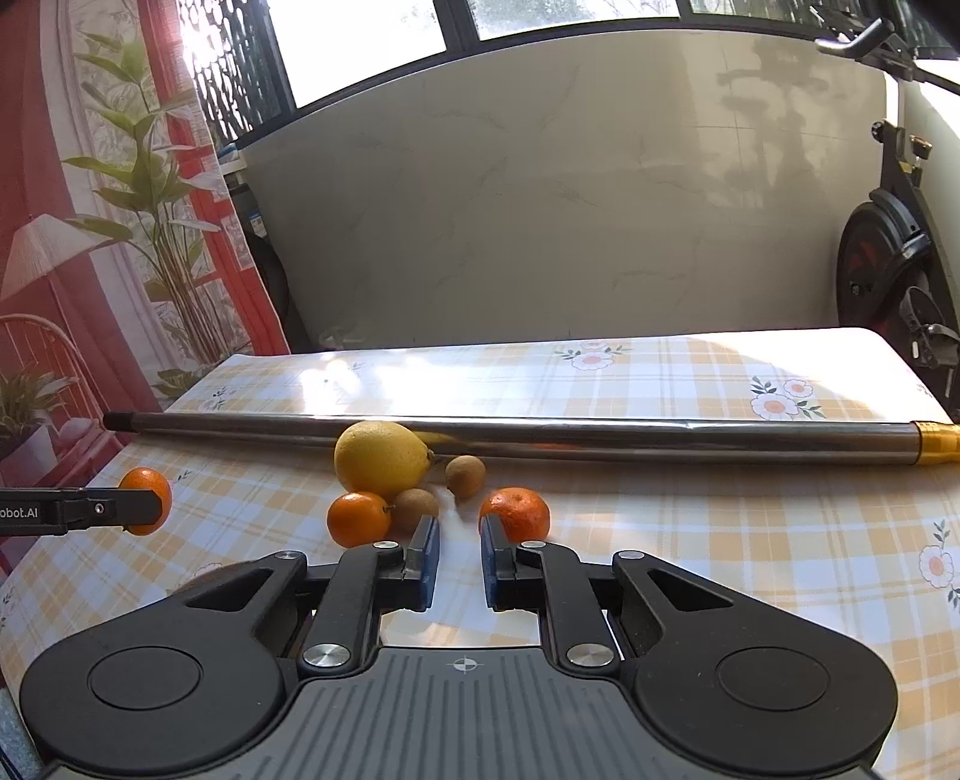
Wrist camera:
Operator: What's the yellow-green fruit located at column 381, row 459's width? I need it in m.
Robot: 0.062 metres.
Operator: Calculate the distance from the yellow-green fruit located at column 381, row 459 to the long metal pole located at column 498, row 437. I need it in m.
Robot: 0.079 metres.
